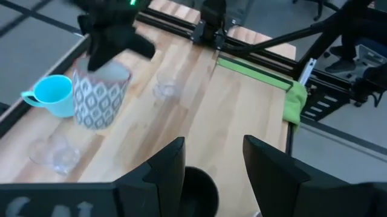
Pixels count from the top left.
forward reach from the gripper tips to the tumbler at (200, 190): 5.0 inches
